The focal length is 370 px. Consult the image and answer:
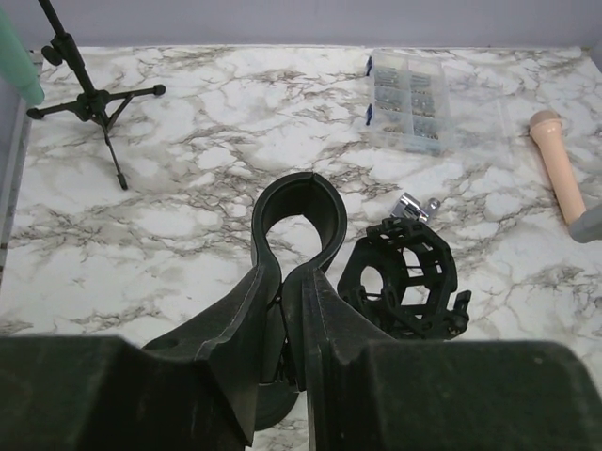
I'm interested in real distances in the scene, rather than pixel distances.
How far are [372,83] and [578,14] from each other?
0.502 metres

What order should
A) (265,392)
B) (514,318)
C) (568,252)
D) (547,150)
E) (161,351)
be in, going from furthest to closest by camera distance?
(547,150) → (568,252) → (514,318) → (265,392) → (161,351)

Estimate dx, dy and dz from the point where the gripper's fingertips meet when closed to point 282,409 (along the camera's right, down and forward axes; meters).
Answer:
(-0.017, 0.184, 0.264)

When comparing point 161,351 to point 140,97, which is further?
point 140,97

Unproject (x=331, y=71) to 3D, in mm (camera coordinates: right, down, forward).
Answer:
(52, -294, 682)

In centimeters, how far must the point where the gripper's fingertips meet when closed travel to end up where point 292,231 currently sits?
37.6

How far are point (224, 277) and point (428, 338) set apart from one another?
11.32 inches

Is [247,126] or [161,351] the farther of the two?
[247,126]

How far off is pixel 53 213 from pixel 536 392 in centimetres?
58.0

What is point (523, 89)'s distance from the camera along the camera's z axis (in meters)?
0.737

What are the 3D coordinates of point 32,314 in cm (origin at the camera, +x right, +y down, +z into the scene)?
(-32.1, 10.0, 43.1)

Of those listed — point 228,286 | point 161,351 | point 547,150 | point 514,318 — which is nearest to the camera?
point 161,351

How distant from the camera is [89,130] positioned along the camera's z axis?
0.554 metres

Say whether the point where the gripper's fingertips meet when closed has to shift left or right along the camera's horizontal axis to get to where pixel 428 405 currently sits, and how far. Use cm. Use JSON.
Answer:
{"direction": "right", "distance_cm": 1.7}

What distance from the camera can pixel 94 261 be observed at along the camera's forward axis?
1.534 ft

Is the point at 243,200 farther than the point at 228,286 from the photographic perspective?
Yes

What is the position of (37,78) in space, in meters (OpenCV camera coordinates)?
(-0.275, -0.157, 0.376)

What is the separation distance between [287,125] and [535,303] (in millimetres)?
465

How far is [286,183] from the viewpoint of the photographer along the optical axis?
0.174 m

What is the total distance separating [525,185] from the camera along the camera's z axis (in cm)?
62.4

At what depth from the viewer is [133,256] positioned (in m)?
0.478

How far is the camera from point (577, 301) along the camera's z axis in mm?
539

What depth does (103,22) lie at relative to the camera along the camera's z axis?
60.7cm

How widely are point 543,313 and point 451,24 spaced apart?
569mm

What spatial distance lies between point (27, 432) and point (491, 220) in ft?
2.100

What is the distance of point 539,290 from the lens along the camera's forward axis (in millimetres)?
538

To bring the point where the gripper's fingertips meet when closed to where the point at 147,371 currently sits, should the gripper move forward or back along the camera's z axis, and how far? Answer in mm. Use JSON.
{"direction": "back", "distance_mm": 111}
